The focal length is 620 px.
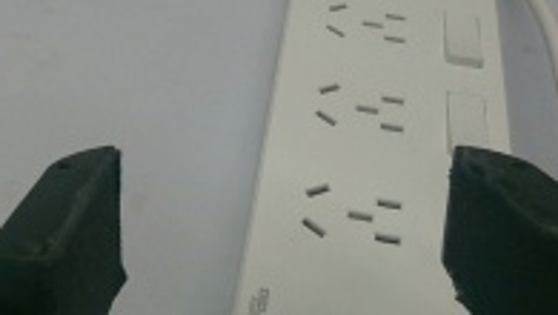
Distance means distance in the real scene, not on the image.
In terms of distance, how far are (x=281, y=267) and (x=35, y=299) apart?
0.13 m

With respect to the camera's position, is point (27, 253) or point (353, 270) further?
point (353, 270)

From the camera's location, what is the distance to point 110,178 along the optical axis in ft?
0.29

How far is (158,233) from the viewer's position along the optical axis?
0.709 feet

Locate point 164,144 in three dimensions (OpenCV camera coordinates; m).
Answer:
(-0.044, -0.005, 0.237)

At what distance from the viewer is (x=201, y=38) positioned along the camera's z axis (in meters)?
0.27

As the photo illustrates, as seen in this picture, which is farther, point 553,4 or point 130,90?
point 553,4

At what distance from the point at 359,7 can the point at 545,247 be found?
19.1 centimetres

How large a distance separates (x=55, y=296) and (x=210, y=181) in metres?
0.17

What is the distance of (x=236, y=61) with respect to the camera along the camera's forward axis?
0.27 metres

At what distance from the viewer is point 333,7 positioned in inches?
10.00

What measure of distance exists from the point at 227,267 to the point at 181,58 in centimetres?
9.7

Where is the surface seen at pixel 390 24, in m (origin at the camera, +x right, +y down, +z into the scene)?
(0.044, -0.053, 0.251)

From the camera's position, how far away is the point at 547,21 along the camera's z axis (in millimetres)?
263

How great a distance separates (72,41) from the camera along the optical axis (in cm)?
26.1

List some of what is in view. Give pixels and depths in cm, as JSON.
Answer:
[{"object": "power strip", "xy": [382, 156], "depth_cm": 21.4}]

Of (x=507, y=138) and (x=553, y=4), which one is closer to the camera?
(x=507, y=138)

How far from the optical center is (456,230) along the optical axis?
0.10 metres
